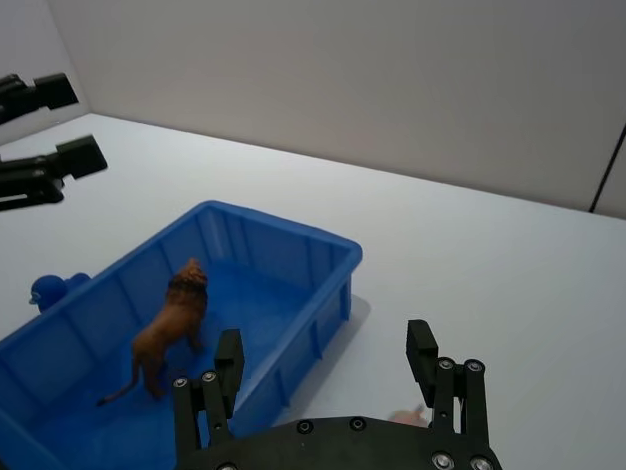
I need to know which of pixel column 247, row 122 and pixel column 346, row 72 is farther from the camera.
pixel column 247, row 122
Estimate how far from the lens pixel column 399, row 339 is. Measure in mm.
333 mm
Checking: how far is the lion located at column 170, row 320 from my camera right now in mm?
294 mm
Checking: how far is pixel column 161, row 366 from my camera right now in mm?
322 mm
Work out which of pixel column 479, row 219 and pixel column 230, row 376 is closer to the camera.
pixel column 230, row 376
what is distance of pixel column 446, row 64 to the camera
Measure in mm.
456 mm
